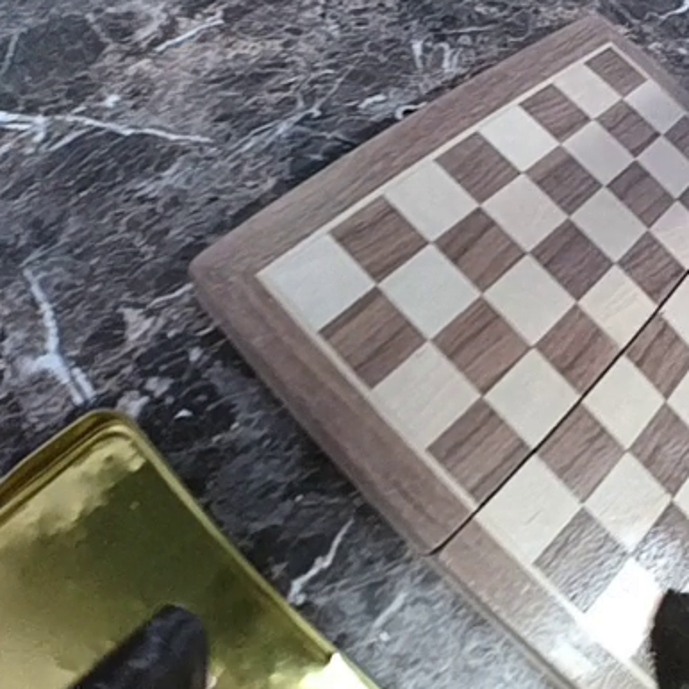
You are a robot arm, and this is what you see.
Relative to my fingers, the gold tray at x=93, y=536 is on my left.
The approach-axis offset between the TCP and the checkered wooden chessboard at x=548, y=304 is 17.0 cm.
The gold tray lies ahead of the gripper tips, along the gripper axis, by 8.7 cm.
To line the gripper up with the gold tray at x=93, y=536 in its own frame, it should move 12.7 cm left and 7.3 cm down.
